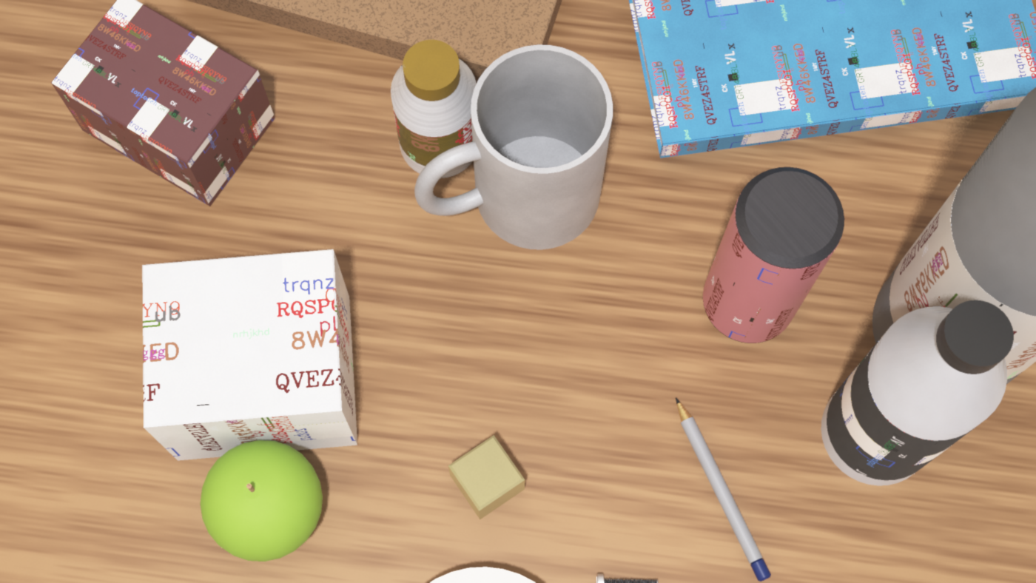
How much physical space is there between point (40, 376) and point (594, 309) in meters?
0.313

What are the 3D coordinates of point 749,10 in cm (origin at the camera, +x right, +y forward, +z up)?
(13.8, 86.6, 16.8)

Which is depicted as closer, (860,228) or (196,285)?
(196,285)

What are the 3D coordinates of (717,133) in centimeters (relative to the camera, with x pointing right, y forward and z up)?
(11.6, 84.0, 9.2)

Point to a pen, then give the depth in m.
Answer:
(723, 494), 0.783 m

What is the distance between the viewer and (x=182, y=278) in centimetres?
74.5

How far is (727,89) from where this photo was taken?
2.786 ft

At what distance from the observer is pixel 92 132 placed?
0.846 meters

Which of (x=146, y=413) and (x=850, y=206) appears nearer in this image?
(x=146, y=413)

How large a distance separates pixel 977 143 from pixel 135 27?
49.2cm

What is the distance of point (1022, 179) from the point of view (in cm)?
59.4

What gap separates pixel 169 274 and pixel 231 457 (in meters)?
0.100

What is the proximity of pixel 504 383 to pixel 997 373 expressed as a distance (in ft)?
0.895

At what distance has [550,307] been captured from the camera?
32.49 inches

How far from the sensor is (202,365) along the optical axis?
730 millimetres

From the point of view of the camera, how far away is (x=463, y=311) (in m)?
0.824

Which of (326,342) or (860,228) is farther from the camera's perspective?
(860,228)

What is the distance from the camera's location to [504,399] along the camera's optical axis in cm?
80.8
